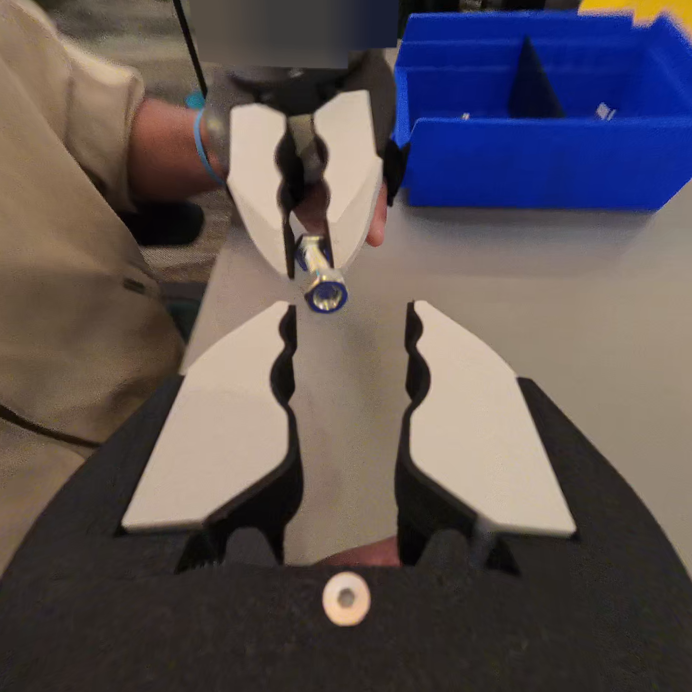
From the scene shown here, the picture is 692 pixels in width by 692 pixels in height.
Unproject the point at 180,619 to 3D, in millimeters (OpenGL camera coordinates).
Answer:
(-20, -34, -49)

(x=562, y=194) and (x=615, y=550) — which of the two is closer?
(x=615, y=550)

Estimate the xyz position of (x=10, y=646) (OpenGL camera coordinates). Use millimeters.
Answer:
(-42, -38, -50)

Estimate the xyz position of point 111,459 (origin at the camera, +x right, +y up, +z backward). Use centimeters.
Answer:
(-4.4, -2.1, -7.3)

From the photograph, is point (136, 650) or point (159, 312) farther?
point (159, 312)

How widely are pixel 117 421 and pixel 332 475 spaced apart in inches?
8.54

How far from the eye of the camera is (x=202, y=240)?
141.1 cm

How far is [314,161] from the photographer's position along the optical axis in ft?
0.71

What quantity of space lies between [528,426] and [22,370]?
33.3 centimetres

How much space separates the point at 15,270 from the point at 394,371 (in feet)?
0.93

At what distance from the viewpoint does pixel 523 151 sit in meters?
0.34

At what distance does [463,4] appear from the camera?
42.70 inches

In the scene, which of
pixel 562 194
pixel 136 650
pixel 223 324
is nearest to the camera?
pixel 136 650

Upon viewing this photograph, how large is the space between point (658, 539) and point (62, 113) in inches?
17.53

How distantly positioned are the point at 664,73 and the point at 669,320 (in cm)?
28.0

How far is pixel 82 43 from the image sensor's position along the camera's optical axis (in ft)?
7.49

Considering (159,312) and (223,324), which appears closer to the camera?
(223,324)

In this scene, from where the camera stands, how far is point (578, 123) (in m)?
0.31

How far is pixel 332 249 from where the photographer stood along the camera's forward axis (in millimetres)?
157

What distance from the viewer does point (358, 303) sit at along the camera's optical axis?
0.35 meters

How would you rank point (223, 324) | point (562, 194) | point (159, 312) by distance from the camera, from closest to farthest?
1. point (223, 324)
2. point (562, 194)
3. point (159, 312)

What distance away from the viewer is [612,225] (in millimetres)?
392

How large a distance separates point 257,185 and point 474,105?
446 millimetres
